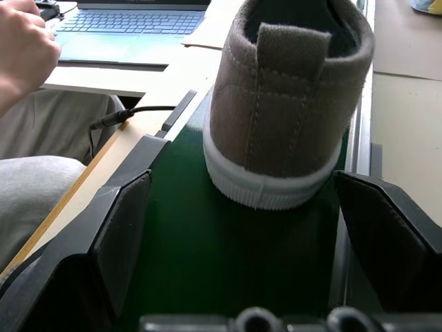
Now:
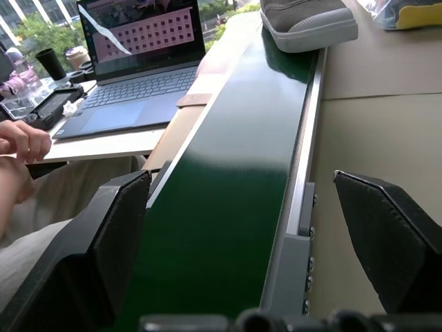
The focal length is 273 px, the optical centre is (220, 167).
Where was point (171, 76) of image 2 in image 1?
[168, 16]
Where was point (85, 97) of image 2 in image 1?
[61, 18]
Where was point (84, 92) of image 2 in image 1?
[60, 12]
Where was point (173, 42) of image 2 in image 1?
out of view
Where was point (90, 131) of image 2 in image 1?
[65, 58]
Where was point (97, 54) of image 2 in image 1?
out of view
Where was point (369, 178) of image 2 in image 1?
on the gripper
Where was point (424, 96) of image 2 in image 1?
out of view
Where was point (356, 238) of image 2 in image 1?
on the gripper
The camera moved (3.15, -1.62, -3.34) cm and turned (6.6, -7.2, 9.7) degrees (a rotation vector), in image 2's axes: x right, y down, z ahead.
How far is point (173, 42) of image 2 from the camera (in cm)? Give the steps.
In image 1: out of view, so can't triangulate
Depth ≈ 61.6 cm
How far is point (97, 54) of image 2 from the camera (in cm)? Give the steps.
In image 1: out of view, so can't triangulate
Depth ≈ 66.4 cm
